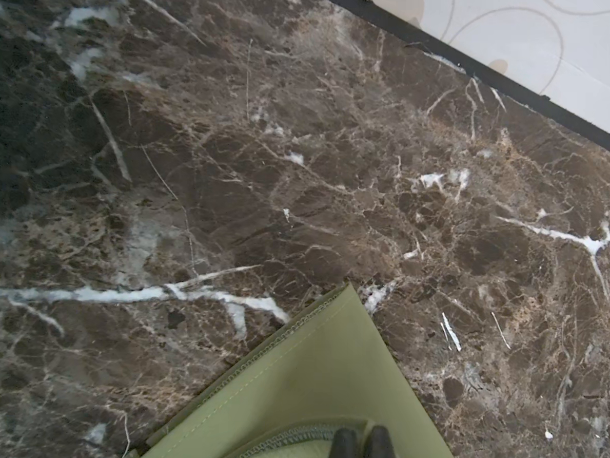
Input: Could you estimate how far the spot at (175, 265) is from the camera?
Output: 19.3 centimetres
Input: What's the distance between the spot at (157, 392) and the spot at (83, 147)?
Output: 12.0 centimetres
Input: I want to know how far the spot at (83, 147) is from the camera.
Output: 19.7 centimetres
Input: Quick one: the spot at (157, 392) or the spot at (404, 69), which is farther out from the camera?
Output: the spot at (404, 69)
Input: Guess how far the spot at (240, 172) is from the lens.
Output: 21.1 centimetres
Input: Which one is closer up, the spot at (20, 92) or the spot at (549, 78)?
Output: the spot at (20, 92)
